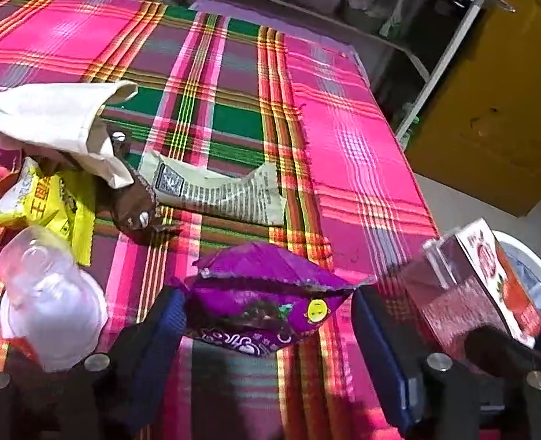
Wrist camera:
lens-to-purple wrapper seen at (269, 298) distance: 4.4 inches
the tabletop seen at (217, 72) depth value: 11.2 inches
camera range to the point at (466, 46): 36.5 inches
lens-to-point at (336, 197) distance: 8.9 inches
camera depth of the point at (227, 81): 11.0 inches
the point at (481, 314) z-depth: 5.3 inches
